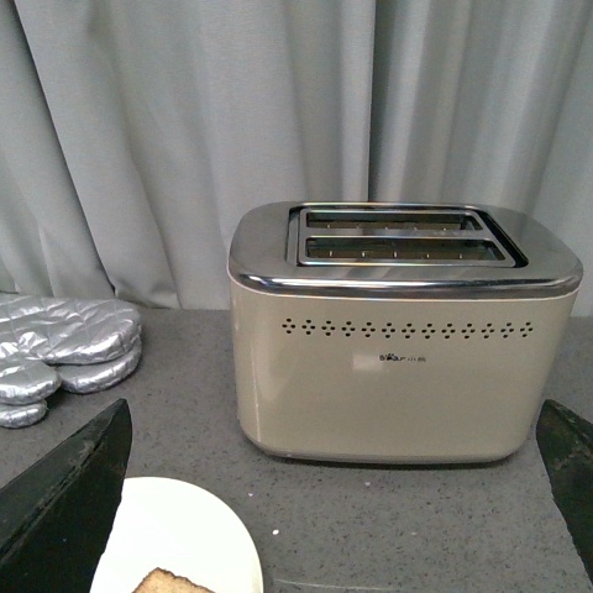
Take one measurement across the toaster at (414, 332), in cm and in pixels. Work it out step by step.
Actual size ≈ 23.1 cm
Edges: (232, 332), (562, 332)
Size in the image = 562 - 232 = 330 px
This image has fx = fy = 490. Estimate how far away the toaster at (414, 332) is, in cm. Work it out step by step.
Depth = focal length * actual size / size in the image = 490 * 23.1 / 330 = 34.3 cm
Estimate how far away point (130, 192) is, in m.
0.540
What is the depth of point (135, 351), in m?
0.516
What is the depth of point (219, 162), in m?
0.516
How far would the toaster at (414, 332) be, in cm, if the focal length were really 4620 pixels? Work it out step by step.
Depth = focal length * actual size / size in the image = 4620 * 23.1 / 330 = 323.4 cm
